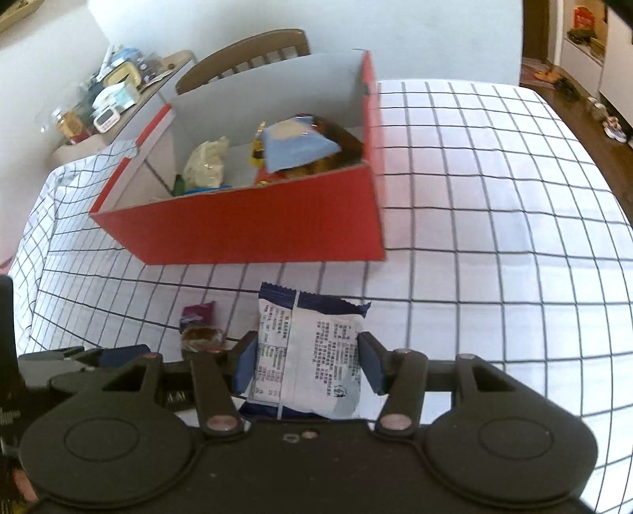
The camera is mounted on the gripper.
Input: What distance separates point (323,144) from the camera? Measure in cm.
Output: About 23.1 cm.
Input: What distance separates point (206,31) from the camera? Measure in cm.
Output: About 80.9 cm.
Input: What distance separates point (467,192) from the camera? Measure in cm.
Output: About 25.6 cm.
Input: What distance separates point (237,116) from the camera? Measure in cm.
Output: About 35.3 cm.
